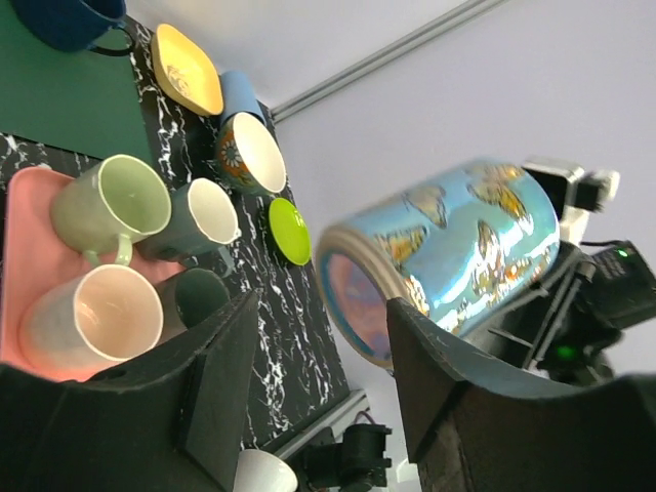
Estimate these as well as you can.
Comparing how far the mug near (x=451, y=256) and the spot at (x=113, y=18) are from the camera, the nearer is the mug near (x=451, y=256).
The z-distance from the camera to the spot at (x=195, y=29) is 0.720 metres.
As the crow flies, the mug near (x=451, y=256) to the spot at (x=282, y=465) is 0.414 metres.
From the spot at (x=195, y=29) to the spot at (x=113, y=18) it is 0.279 metres.
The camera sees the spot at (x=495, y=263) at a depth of 0.190 metres.
